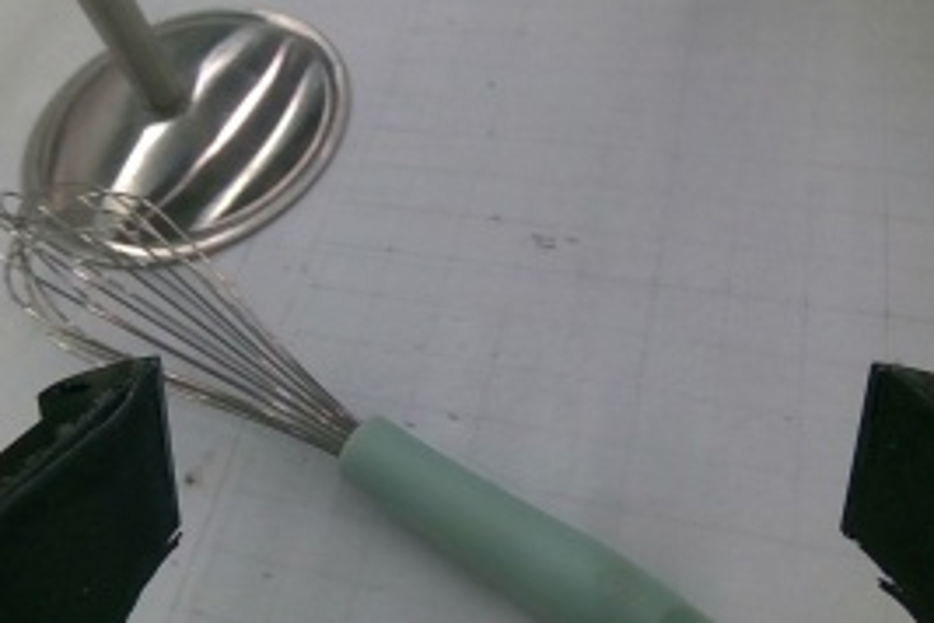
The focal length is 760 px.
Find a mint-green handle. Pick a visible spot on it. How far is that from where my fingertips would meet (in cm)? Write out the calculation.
Where the fingertips would meet: at (499, 403), depth ≈ 11.4 cm
Mint-green handle: at (561, 572), depth ≈ 19.7 cm
Forward = object depth - fingertip depth = 19.7 - 11.4 = 8.3 cm
Right of the fingertips ≈ 2.3 cm
Down from the fingertips ≈ 4.9 cm
Total distance = √(forward² + right² + down²) = √(8.3² + 2.3² + 4.9²) = 9.9 cm
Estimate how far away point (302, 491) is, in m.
0.24
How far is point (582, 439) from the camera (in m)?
0.24
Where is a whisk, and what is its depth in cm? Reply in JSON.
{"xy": [127, 295], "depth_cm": 29.2}
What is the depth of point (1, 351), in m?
0.29
